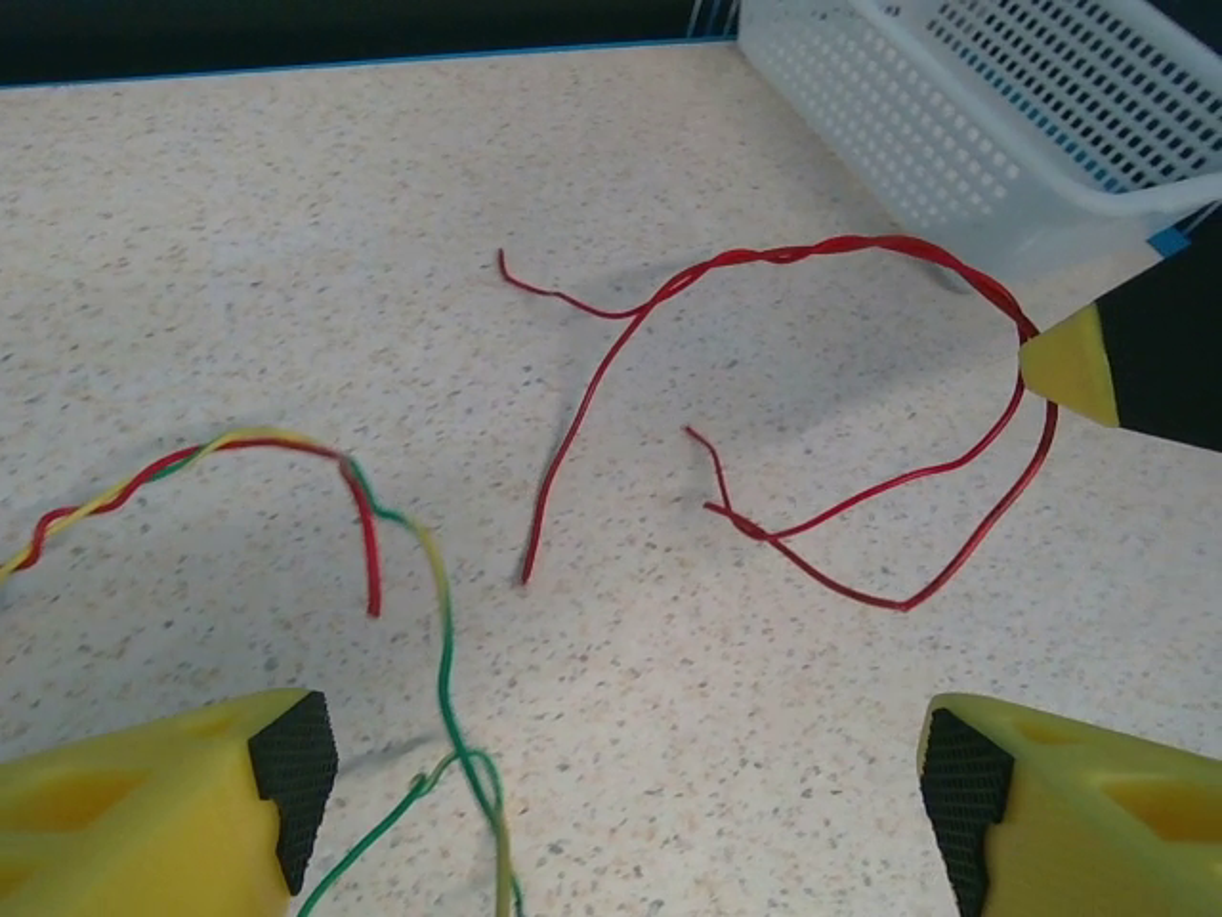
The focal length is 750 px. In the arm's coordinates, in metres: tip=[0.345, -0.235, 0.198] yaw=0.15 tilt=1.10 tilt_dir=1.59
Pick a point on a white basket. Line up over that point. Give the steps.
White basket: at (1041, 163)
Where the gripper would land: (485, 879)
Gap right in the image ≈ 0.231 m
Gap up in the image ≈ 0.304 m
Image right, in the arm's axes = (cos(yaw), sin(yaw)) = (cos(0.15), sin(0.15)) = (0.989, 0.149)
Image up, in the arm's axes = (-sin(yaw), cos(yaw)) = (-0.149, 0.989)
Move = gap right × image right + gap up × image up = 0.231 × (0.989, 0.149) + 0.304 × (-0.149, 0.989) = (0.183, 0.335) m
Goal = tip + move = (0.345, -0.235) + (0.183, 0.335) = (0.528, 0.100) m
Length of the move = √(0.183² + 0.335²) = 0.382 m
Lined up before moving (within 0.02 m)? 0.382 ≥ 0.02, so no
